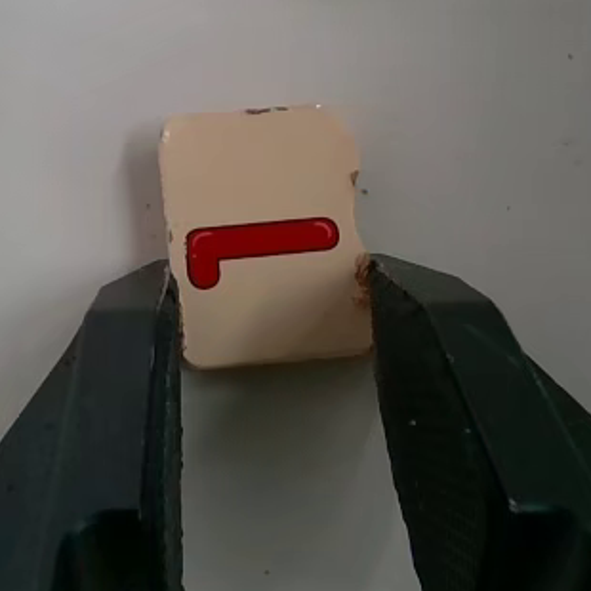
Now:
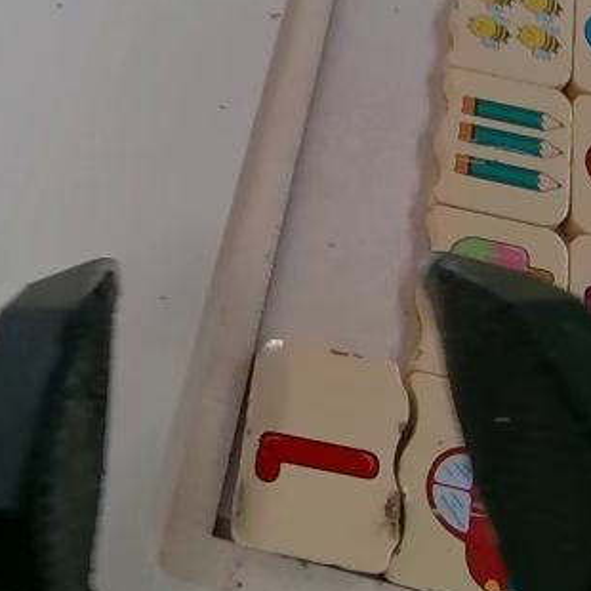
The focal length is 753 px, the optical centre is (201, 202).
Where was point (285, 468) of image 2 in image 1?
moved
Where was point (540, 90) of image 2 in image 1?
out of view
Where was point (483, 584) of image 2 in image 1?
out of view
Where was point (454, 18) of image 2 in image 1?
out of view
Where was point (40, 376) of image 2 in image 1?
on the gripper
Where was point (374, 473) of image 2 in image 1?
moved
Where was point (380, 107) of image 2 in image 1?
out of view
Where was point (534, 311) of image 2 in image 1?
on the gripper
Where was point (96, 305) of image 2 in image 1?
on the gripper
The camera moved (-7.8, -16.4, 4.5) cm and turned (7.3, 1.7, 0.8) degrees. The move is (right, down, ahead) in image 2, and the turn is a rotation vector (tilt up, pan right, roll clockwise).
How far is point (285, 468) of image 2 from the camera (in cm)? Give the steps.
Match in image 1: it moved, so can't triangulate
Depth by eye ≈ 12.7 cm
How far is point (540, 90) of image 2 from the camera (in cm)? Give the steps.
Match in image 1: out of view, so can't triangulate
Depth by eye ≈ 16.7 cm
